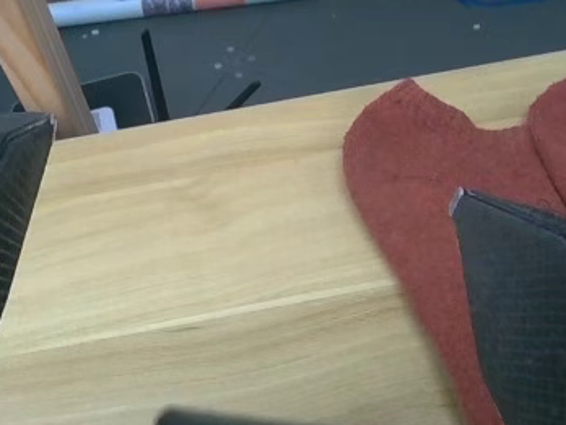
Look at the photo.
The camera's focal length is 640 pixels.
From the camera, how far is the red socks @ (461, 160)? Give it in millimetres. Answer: That's 299 mm.
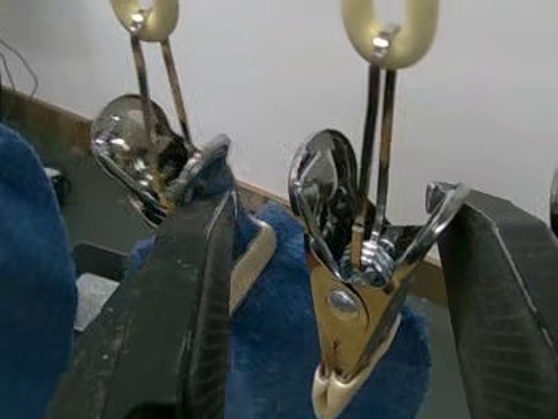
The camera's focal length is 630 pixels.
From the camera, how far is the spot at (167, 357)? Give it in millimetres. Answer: That's 66 mm.
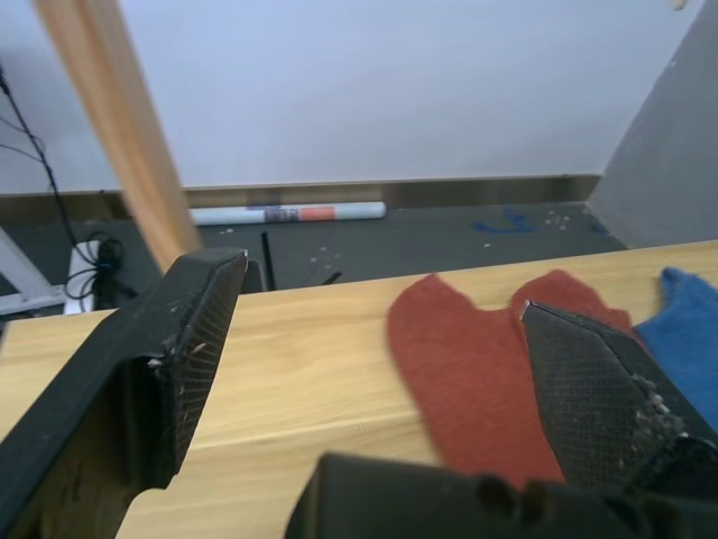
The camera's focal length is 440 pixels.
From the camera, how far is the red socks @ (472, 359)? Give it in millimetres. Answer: That's 289 mm.
